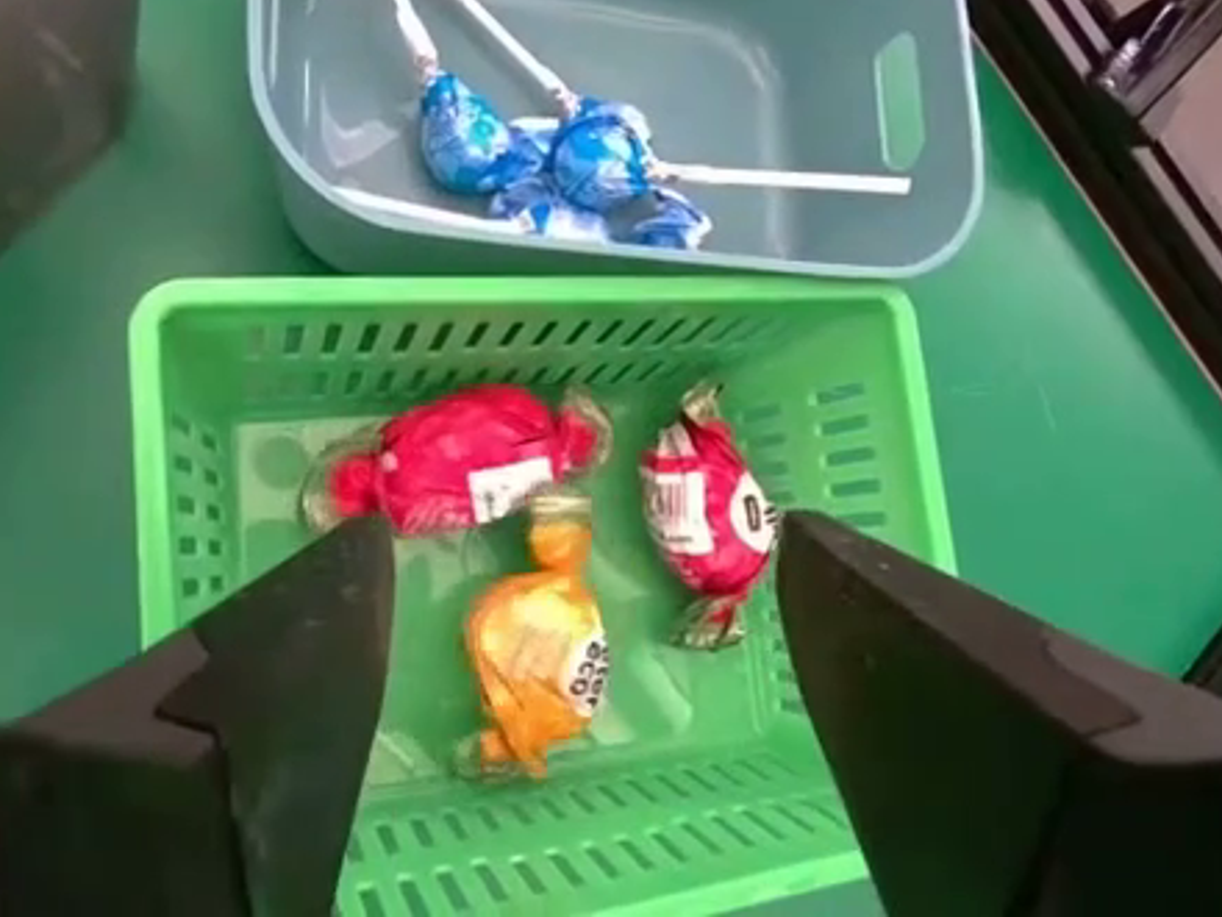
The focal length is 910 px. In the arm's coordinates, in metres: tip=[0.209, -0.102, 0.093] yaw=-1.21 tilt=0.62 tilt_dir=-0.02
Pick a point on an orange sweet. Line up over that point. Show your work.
Orange sweet: pixel (540, 654)
Going straight down, the gripper lands at: (434, 586)
Offset right in the picture ~ 0.018 m
Offset up in the picture ~ -0.013 m
Picture right, in the arm's axes = (cos(yaw), sin(yaw)) = (cos(-1.21), sin(-1.21)) = (0.353, -0.936)
Picture up, in the arm's axes = (-sin(yaw), cos(yaw)) = (0.936, 0.353)
Move = offset right * picture right + offset up * picture up = 0.018 * (0.353, -0.936) + (-0.013) * (0.936, 0.353) = (-0.006, -0.021) m
Goal = tip + move = (0.209, -0.102) + (-0.006, -0.021) = (0.203, -0.123) m
Length of the move = sqrt((-0.006)**2 + (-0.021)**2) = 0.022 m
Already lined up (within 0.02 m)? 0.022 >= 0.02, so no
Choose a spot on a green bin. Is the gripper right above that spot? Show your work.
Green bin: pixel (692, 715)
Going straight down, the gripper lands at: (434, 586)
Offset right in the picture ~ 0.063 m
Offset up in the picture ~ -0.029 m
Picture right, in the arm's axes = (cos(yaw), sin(yaw)) = (cos(-1.21), sin(-1.21)) = (0.353, -0.936)
Picture up, in the arm's axes = (-sin(yaw), cos(yaw)) = (0.936, 0.353)
Move = offset right * picture right + offset up * picture up = 0.063 * (0.353, -0.936) + (-0.029) * (0.936, 0.353) = (-0.005, -0.069) m
Goal = tip + move = (0.209, -0.102) + (-0.005, -0.069) = (0.204, -0.171) m
Length of the move = sqrt((-0.005)**2 + (-0.069)**2) = 0.069 m
Lined up (within 0.02 m)? 0.069 >= 0.02, so no
